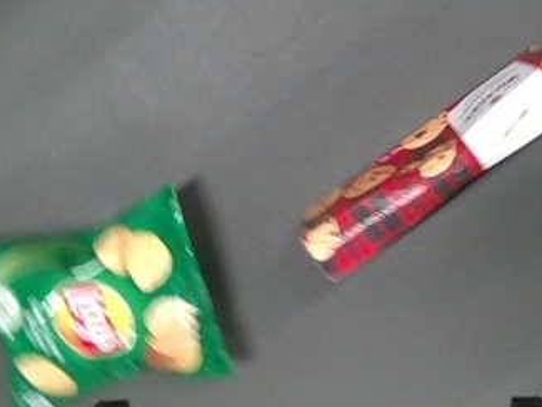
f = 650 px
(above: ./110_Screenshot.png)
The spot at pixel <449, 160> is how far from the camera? 50.9 cm
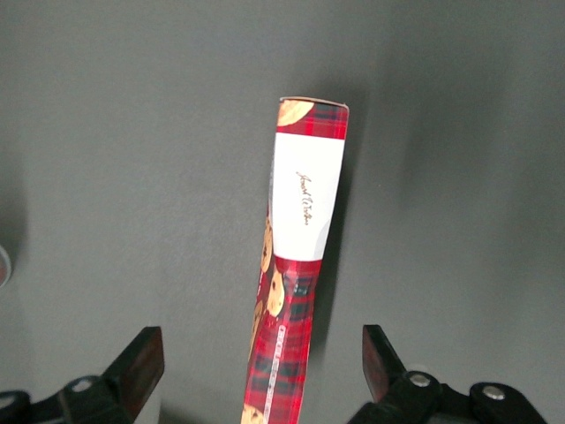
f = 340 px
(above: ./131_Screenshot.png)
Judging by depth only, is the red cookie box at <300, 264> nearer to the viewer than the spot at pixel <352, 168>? Yep
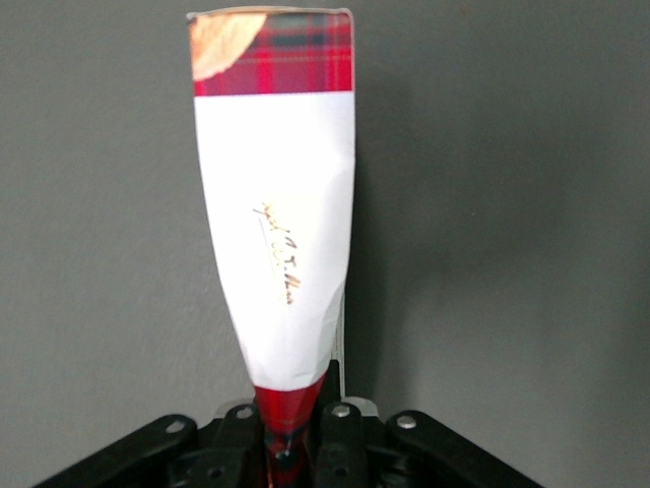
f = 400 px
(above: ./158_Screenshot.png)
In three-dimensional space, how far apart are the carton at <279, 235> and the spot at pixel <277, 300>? 1.7 cm
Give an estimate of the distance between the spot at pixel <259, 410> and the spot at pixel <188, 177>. 11.2 cm
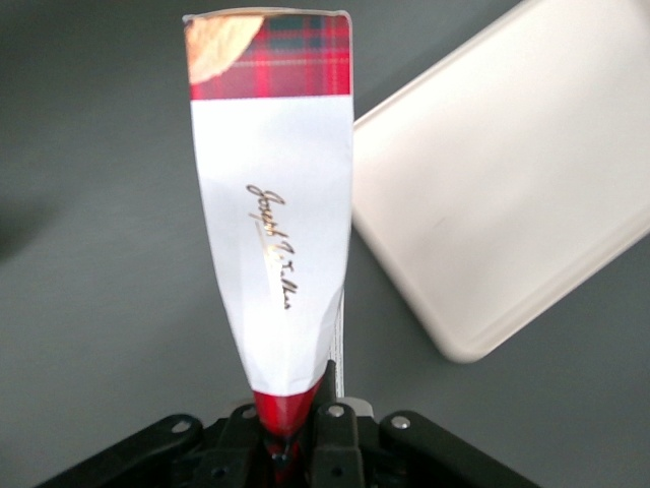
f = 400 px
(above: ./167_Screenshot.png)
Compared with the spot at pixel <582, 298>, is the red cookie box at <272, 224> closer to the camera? Yep
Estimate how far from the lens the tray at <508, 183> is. 37.6 cm
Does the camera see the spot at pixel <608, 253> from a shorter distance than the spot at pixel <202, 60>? Nope
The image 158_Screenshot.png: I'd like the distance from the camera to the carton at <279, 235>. 9.7 cm
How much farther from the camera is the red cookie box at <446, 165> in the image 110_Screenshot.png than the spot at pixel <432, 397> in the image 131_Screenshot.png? 41.5 cm
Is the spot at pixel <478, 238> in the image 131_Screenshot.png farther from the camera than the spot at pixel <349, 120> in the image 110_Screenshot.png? Nope
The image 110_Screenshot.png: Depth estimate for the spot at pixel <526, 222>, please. 54.0 cm
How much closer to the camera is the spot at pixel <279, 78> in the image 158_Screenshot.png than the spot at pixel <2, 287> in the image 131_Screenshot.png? 22.2 cm
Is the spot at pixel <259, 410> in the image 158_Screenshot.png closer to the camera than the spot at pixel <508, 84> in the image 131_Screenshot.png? Yep
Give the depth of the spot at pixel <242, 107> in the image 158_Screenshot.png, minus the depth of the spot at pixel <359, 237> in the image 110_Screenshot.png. -44.8 cm
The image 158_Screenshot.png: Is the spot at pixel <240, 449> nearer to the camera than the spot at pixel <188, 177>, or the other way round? The spot at pixel <240, 449>
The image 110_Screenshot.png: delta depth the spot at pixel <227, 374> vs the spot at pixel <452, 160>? 11.1 cm
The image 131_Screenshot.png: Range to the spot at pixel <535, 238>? 27.7 cm
